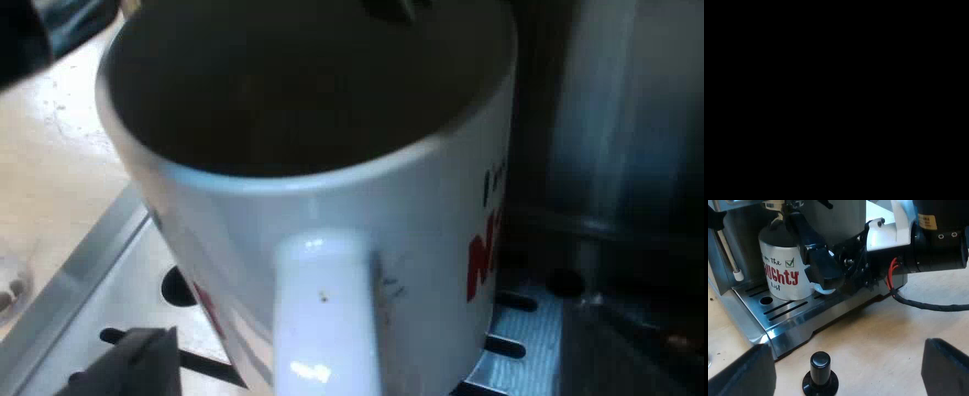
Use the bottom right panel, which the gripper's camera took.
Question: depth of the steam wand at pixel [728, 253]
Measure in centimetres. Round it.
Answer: about 35 cm

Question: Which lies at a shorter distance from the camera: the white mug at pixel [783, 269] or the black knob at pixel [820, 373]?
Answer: the black knob

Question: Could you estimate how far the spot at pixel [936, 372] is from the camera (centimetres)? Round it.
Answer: about 10 cm

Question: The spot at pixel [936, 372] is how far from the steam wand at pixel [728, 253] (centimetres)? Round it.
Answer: about 33 cm

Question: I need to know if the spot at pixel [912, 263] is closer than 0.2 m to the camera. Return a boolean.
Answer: false

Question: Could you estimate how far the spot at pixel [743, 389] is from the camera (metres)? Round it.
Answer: about 0.09 m

